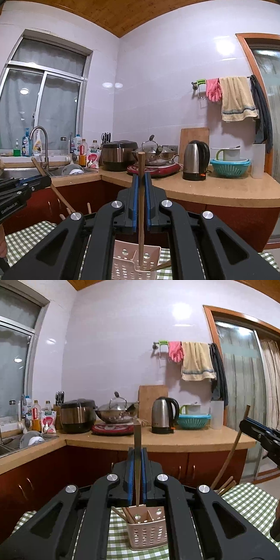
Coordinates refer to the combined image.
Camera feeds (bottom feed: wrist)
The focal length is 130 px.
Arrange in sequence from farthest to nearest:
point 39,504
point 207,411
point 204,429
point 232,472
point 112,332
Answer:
point 112,332 > point 207,411 > point 204,429 > point 232,472 > point 39,504

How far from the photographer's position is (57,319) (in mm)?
1052

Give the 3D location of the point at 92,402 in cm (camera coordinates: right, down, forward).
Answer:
(-37.4, -14.0, 99.6)

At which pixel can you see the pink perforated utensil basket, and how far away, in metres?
(148, 532), 0.222 metres

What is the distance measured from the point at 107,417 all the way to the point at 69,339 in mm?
1279

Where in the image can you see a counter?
(192,439)

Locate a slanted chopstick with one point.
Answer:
(231,454)

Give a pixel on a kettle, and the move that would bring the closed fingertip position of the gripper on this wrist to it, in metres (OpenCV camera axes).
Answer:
(164, 415), offset (0.151, -0.059, 0.688)

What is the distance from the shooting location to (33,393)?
959 millimetres

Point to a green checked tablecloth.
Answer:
(250, 504)

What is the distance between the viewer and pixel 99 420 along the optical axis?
1.088m

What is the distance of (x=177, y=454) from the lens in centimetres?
62.2

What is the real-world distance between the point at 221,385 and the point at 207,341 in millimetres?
468

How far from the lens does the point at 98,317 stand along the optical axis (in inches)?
46.35

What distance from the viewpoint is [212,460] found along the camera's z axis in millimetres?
591

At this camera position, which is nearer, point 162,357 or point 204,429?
point 204,429

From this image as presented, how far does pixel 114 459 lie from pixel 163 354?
98.0cm

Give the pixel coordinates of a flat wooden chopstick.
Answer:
(137, 435)

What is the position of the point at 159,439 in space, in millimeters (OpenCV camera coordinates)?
(106, 106, 700)

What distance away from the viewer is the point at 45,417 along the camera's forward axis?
2.880 ft

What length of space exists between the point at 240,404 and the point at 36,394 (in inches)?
87.20

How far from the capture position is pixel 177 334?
105.7 centimetres

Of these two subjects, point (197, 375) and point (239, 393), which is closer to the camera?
point (197, 375)
